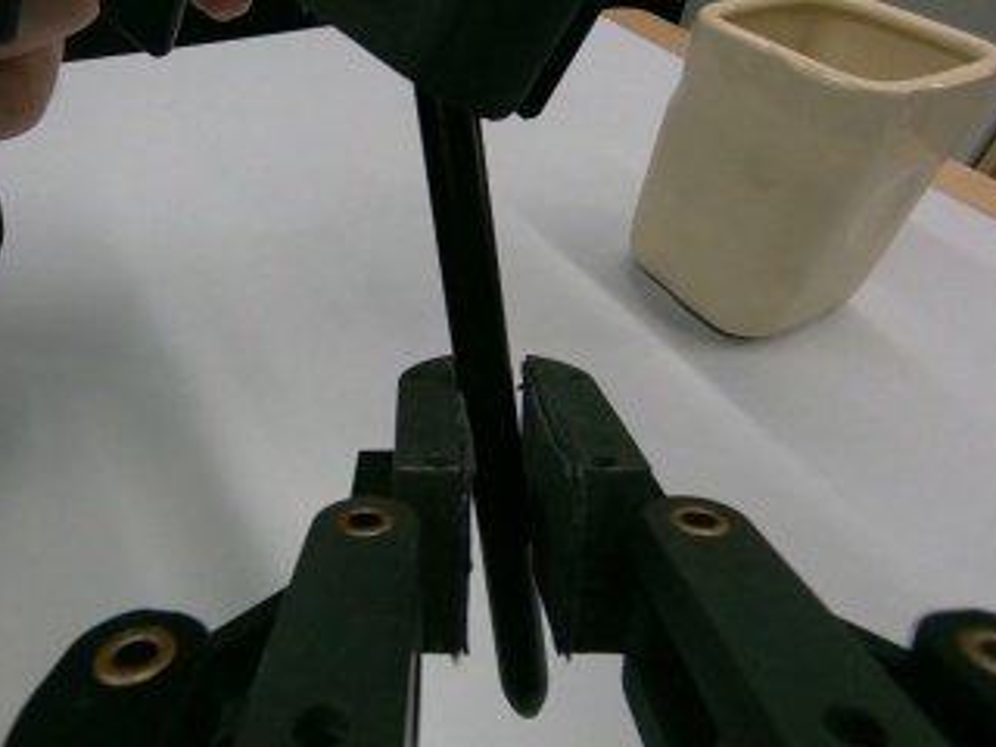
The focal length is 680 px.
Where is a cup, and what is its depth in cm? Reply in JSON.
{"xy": [829, 101], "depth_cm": 20.4}
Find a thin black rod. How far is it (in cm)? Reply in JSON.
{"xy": [449, 126], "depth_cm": 7.2}
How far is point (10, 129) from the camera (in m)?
0.131
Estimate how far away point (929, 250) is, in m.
0.331
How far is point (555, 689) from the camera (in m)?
0.180
